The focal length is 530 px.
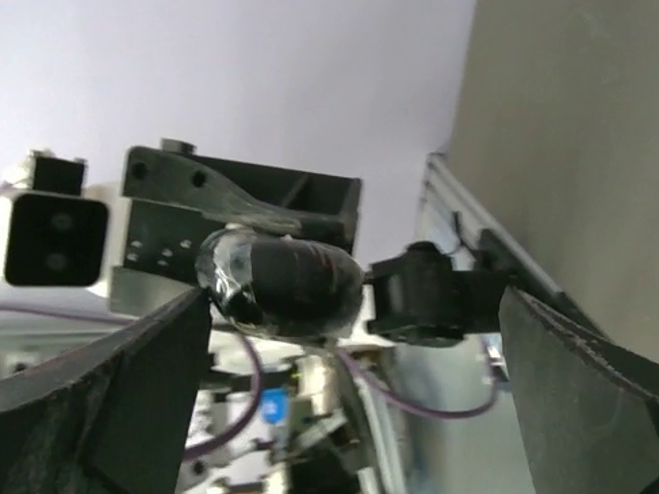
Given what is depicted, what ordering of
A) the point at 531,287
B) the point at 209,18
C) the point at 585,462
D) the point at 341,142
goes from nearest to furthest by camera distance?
1. the point at 585,462
2. the point at 531,287
3. the point at 209,18
4. the point at 341,142

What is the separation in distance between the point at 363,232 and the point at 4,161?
0.478 meters

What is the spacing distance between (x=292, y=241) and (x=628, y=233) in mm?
330

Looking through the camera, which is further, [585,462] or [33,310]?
[33,310]

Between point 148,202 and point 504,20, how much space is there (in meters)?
0.466

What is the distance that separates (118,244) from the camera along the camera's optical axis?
255 millimetres

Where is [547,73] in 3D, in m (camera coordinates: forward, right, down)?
(0.469, 0.201, -0.160)

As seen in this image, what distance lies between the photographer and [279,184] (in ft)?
0.739

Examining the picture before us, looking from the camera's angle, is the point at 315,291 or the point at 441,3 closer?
the point at 315,291

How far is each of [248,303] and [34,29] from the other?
0.629 m

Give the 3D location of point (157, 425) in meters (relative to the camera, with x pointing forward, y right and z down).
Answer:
(0.113, -0.035, 0.037)

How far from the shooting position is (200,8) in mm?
622

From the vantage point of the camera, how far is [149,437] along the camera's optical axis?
0.109 metres

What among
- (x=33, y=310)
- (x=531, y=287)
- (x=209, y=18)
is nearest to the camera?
(x=531, y=287)

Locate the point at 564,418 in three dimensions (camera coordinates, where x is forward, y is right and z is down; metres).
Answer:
(0.101, 0.046, 0.034)

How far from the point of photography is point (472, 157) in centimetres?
62.9

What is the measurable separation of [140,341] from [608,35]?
1.369 feet

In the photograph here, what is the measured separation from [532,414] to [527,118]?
44.4cm

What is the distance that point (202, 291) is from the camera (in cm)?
14.1

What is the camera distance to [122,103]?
2.169 ft

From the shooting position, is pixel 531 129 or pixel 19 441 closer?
pixel 19 441

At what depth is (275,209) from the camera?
169 millimetres

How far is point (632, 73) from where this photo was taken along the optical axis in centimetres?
36.2
